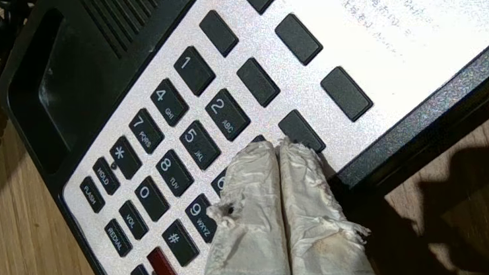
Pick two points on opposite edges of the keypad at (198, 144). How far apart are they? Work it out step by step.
Actual size ≈ 1.5 cm
Opposite edges: (187, 128), (211, 162)
Size in pixels = sqrt((211 - 187)^2 + (162 - 128)^2) = 42 px
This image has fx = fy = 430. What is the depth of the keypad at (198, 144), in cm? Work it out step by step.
Depth = focal length * actual size / size in pixels = 430 * 1.5 / 42 = 15.4 cm
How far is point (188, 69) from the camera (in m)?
0.14
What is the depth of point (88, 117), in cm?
18.6
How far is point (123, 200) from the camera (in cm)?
16.8
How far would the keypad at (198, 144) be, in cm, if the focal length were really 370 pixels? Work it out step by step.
Depth = focal length * actual size / size in pixels = 370 * 1.5 / 42 = 13.2 cm
